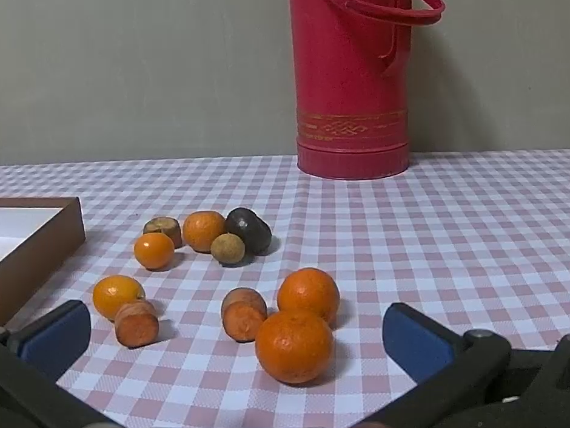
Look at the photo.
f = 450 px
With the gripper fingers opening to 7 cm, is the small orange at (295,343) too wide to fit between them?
no
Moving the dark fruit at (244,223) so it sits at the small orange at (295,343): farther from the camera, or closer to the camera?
closer
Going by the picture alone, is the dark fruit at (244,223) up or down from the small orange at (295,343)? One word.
up
